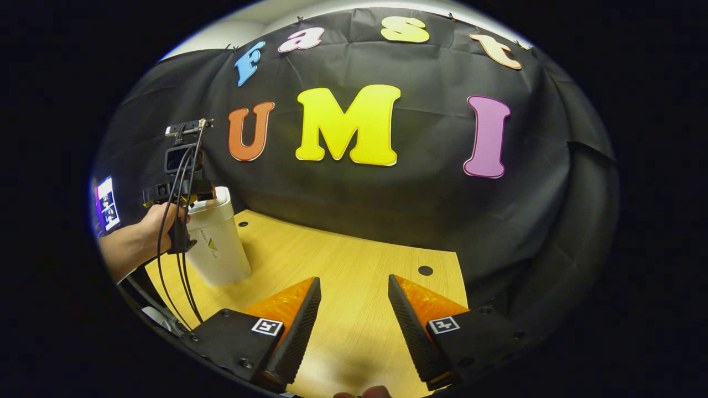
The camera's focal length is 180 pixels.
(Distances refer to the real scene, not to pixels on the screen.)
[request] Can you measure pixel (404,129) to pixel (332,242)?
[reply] 52.6cm
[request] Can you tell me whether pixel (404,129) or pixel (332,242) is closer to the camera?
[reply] Pixel (404,129)
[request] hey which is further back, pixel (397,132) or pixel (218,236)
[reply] Pixel (397,132)
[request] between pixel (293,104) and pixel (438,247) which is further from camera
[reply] Pixel (438,247)
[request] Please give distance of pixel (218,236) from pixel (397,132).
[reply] 58.7cm
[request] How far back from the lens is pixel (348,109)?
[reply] 48.1cm
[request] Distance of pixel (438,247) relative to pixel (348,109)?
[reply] 65.2cm
